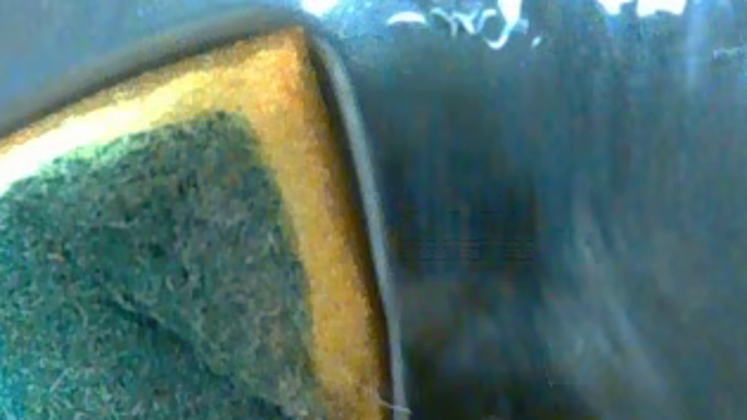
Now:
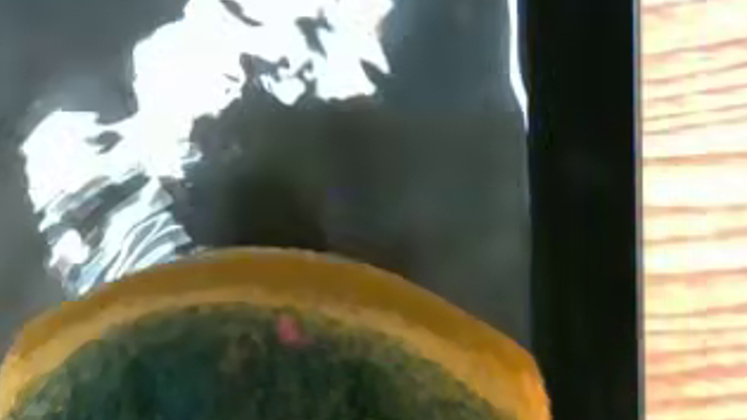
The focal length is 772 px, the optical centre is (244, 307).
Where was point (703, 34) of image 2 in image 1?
out of view
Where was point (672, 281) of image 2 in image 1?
out of view
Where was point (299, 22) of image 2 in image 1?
out of view
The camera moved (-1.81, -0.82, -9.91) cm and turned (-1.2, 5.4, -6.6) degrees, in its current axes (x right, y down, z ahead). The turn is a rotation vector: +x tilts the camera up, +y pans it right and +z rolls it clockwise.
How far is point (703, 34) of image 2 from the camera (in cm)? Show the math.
Match in image 1: out of view, so can't triangulate
Estimated depth ≈ 17.6 cm
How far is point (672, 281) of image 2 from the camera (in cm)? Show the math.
Match in image 1: out of view, so can't triangulate
Estimated depth ≈ 18.7 cm
